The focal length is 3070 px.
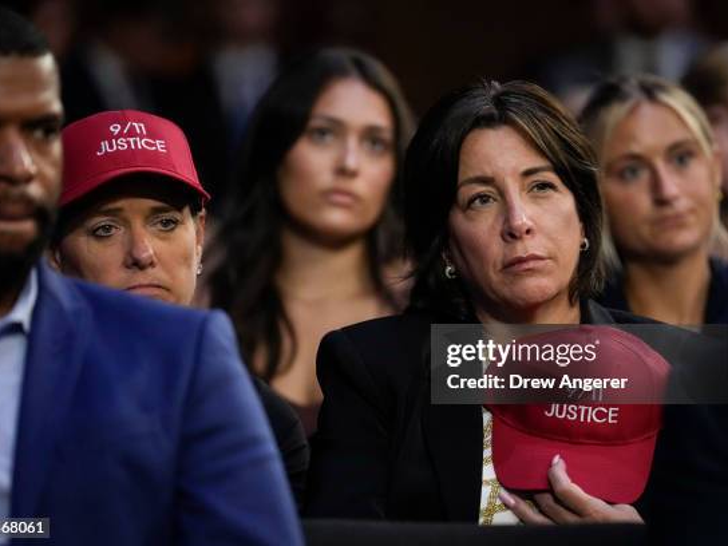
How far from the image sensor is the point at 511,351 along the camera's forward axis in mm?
6505

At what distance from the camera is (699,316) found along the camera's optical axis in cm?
809

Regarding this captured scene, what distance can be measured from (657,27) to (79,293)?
8266 mm

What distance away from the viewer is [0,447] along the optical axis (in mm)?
4452

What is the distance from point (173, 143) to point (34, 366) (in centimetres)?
217

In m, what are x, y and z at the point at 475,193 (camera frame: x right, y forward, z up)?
(0.24, 6.69, 0.17)

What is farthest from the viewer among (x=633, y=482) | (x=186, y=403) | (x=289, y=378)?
(x=289, y=378)

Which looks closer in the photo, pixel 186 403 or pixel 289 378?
pixel 186 403

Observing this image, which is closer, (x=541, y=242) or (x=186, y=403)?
(x=186, y=403)

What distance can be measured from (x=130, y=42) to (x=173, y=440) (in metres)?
8.80

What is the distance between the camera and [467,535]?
504cm

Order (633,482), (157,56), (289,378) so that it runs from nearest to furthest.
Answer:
(633,482), (289,378), (157,56)

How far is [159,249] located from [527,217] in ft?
2.62

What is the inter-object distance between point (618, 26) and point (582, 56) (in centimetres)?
28

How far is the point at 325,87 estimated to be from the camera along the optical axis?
9133 mm

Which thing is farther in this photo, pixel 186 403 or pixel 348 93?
pixel 348 93

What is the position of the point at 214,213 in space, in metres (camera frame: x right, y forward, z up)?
(-0.59, 12.14, 0.24)

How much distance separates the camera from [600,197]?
684 centimetres

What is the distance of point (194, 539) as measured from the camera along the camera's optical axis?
4460 millimetres

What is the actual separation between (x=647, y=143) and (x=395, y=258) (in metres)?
1.02

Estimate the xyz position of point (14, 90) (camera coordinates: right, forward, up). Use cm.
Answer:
(-52, 455, 27)

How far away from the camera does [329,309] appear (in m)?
8.93

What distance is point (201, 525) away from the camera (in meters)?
4.46
